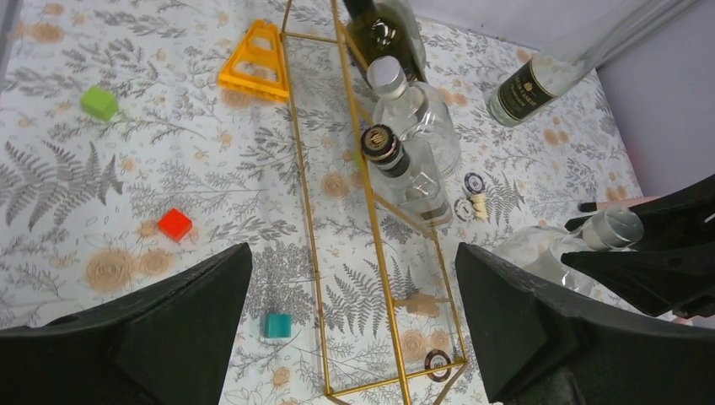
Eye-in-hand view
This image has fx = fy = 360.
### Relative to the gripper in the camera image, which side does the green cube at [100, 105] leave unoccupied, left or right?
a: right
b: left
a

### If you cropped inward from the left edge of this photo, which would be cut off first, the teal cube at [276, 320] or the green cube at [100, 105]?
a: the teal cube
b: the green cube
b

